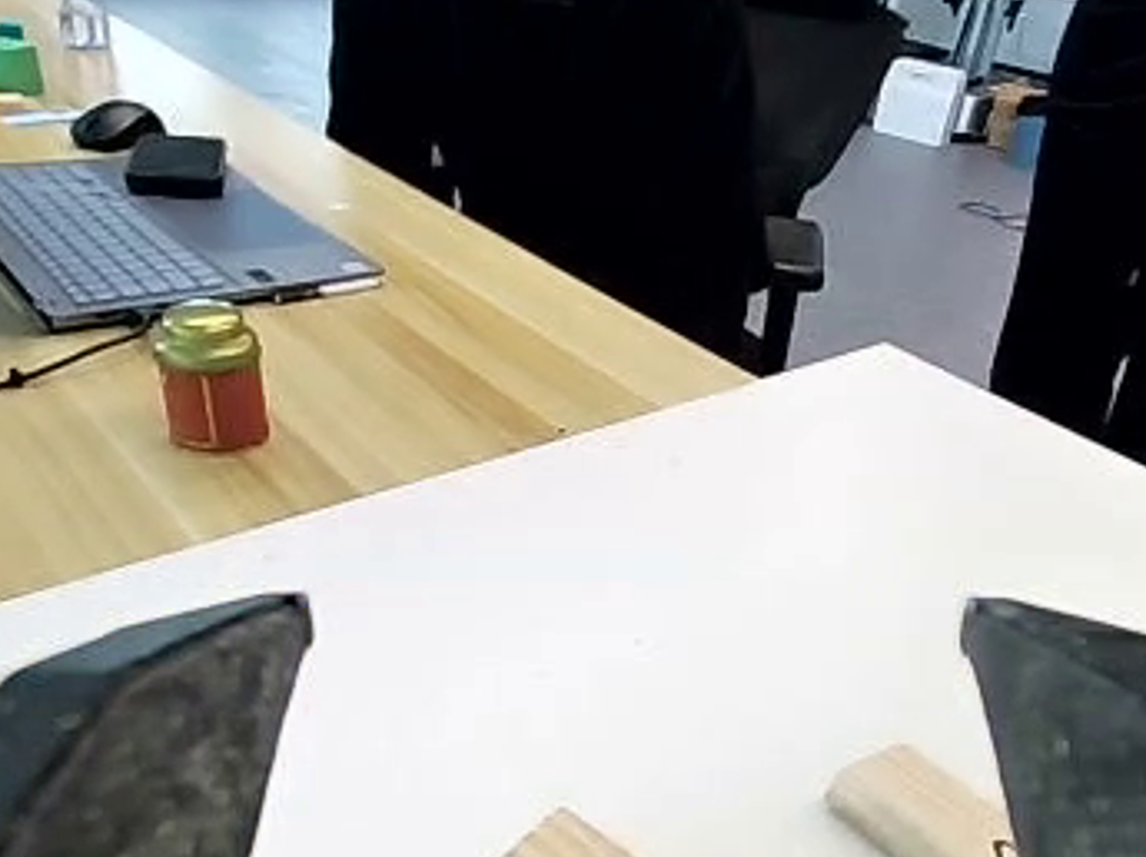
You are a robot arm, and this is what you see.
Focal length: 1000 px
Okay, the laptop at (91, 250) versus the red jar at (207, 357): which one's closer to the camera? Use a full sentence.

Of the laptop at (91, 250) and the red jar at (207, 357), the shallower in depth is the red jar.

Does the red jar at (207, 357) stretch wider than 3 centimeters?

Yes

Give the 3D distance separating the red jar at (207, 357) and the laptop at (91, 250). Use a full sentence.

The Euclidean distance from the red jar at (207, 357) to the laptop at (91, 250) measures 27.4 centimeters.

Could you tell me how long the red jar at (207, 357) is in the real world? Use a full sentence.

The true length of the red jar at (207, 357), not its pixel size, is 7.8 centimeters.

